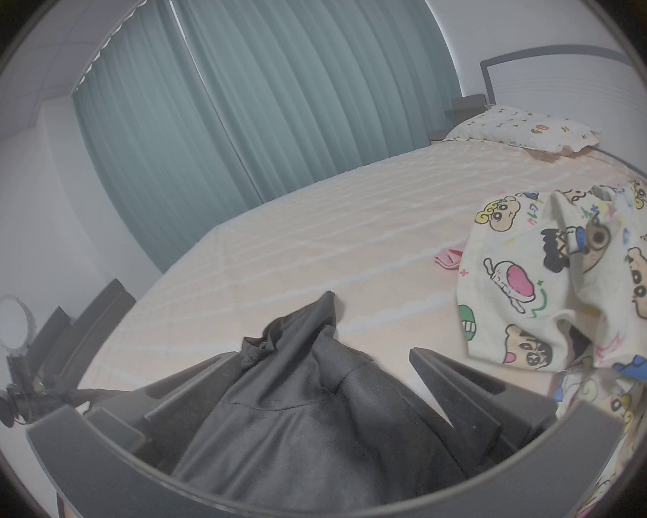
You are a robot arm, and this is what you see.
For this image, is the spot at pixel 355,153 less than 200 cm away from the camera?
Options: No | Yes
Yes
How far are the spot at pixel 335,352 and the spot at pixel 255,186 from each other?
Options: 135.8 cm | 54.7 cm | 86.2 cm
135.8 cm
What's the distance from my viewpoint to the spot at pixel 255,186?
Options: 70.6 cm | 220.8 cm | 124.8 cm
124.8 cm
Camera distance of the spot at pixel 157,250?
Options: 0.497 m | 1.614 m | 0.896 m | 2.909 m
1.614 m
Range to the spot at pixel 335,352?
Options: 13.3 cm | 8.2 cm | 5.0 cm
13.3 cm
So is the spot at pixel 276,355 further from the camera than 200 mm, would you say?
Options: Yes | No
No
